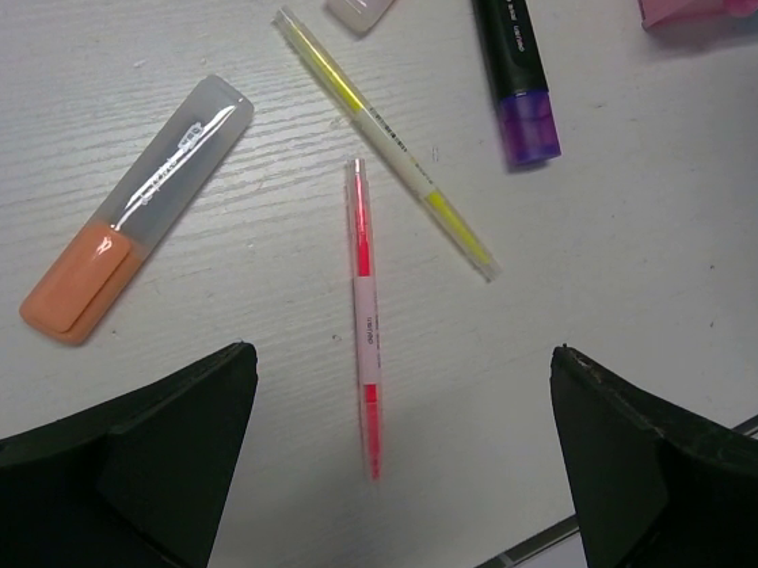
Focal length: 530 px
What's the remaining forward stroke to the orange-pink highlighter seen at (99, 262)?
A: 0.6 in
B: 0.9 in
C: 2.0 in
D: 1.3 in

C: 2.0 in

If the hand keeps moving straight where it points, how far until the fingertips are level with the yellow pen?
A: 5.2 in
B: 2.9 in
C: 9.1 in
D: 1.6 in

A: 5.2 in

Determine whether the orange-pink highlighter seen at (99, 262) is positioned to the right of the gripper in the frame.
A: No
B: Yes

A: No

